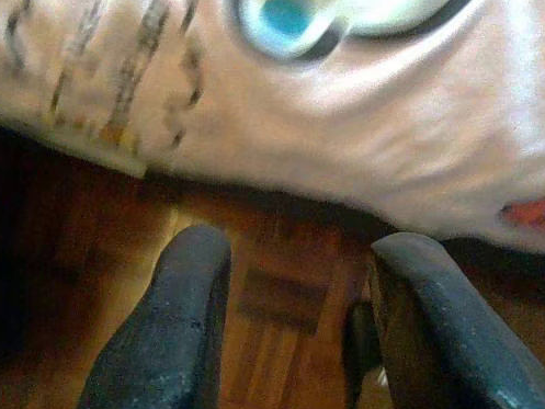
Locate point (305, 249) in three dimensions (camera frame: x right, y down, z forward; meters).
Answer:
(0.050, 0.071, 0.688)

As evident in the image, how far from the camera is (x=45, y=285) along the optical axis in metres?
0.79

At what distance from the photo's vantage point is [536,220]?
1.033ft

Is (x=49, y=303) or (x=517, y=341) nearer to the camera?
(x=517, y=341)

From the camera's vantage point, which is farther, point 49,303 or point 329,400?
point 49,303

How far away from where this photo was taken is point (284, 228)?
694 mm

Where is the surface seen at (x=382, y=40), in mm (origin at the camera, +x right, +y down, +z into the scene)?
(63, -95, 261)

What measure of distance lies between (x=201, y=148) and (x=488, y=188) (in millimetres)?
204

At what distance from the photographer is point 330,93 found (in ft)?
0.92

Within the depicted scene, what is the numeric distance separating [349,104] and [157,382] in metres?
0.25

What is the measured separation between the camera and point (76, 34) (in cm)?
27.4

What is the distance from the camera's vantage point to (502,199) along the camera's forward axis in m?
0.30

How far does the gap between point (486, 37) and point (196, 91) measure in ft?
0.59

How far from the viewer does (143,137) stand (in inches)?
12.85

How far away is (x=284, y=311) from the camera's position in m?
0.68

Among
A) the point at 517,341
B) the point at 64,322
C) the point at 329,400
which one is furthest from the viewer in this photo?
the point at 64,322

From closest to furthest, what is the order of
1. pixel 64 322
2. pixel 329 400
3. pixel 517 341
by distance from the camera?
pixel 517 341, pixel 329 400, pixel 64 322

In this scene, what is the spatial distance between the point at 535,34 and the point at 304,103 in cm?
14.1

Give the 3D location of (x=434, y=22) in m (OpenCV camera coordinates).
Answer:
(0.089, -0.100, 0.248)

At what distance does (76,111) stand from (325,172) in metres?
0.18

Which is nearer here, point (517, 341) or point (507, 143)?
point (517, 341)

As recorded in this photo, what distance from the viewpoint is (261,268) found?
689 mm

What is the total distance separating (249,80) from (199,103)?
38 millimetres
